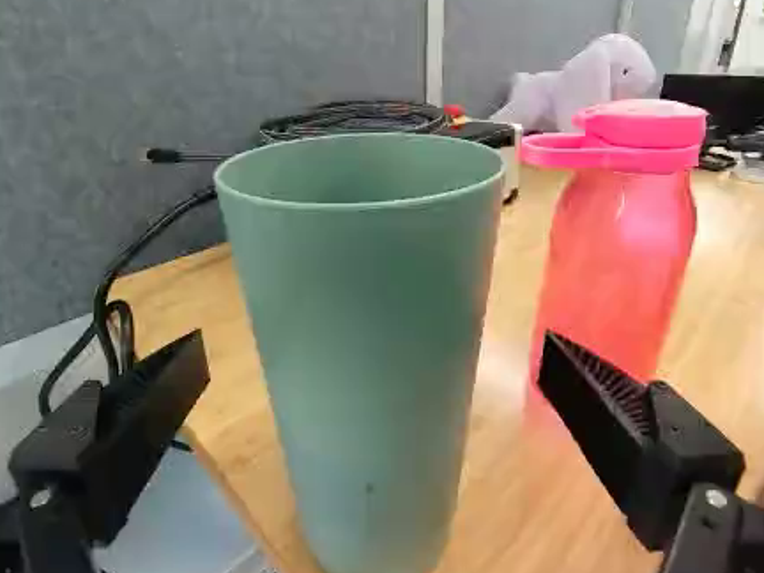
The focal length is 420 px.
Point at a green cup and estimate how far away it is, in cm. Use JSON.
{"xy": [366, 336], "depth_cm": 10.8}
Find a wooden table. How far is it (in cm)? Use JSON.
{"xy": [554, 563], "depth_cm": 17.0}
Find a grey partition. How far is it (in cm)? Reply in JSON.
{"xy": [112, 34], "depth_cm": 38.4}
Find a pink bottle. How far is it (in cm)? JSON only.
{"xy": [621, 239], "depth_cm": 19.6}
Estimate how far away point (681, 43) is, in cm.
163.6
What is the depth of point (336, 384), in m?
0.117
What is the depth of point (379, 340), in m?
0.109
